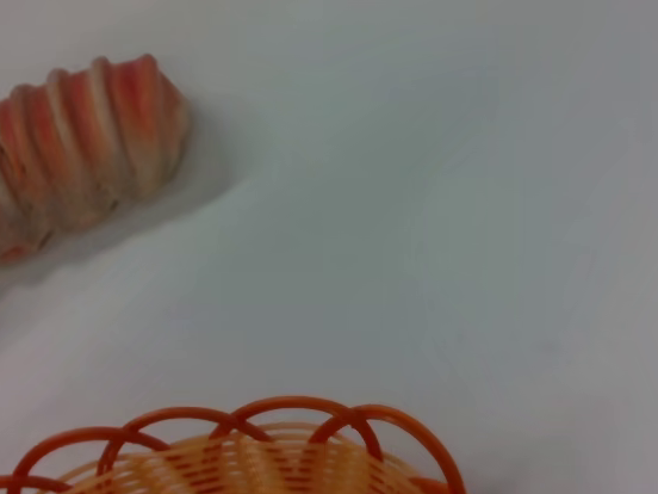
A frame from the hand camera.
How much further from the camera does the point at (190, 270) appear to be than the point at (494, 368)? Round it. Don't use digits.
Four centimetres.
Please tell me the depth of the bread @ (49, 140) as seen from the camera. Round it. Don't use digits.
Twenty-seven centimetres.
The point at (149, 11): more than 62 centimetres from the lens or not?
No.
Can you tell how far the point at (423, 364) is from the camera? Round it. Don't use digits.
Twenty-four centimetres.
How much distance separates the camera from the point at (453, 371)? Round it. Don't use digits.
Twenty-four centimetres.
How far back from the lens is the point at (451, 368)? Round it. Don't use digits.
Twenty-four centimetres.
